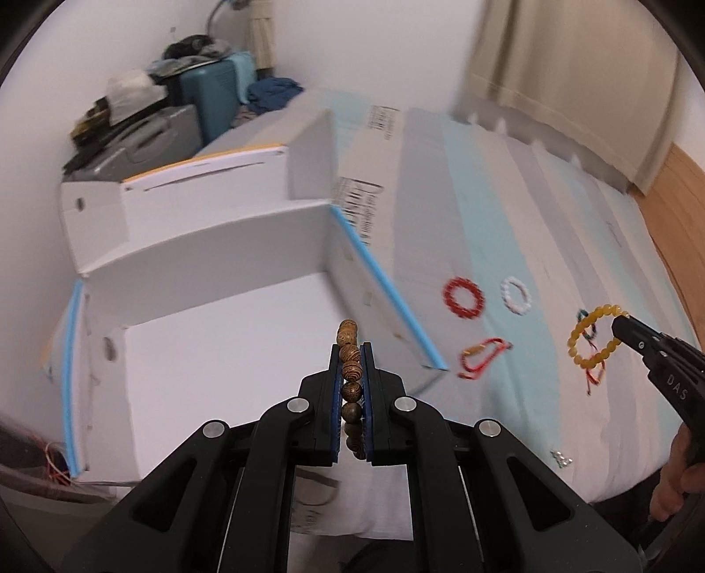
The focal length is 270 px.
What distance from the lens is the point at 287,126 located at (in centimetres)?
77.8

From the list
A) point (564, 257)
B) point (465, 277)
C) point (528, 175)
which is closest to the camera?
point (465, 277)

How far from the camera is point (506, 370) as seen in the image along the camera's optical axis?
329 millimetres

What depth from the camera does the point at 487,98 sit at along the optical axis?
2.536 ft

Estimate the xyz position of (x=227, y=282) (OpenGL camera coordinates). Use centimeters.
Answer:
(-16.2, 1.0, -33.4)

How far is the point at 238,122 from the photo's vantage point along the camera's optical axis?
82.8 centimetres

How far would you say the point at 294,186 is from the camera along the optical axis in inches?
19.37

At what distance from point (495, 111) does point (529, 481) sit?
136.9 centimetres

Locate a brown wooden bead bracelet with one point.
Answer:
(350, 375)

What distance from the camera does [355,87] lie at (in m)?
0.96

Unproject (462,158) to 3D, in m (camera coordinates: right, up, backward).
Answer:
(0.366, 0.424, -0.754)

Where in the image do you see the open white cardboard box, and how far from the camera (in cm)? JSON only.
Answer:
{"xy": [212, 282], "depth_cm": 32.1}

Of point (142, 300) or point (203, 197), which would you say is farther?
point (203, 197)

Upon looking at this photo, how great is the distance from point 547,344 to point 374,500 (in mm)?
356

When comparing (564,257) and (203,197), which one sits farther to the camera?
(564,257)

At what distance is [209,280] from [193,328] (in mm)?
69

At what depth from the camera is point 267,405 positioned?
27.3 centimetres

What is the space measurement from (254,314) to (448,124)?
104.3 cm

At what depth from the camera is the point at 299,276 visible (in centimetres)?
38.8
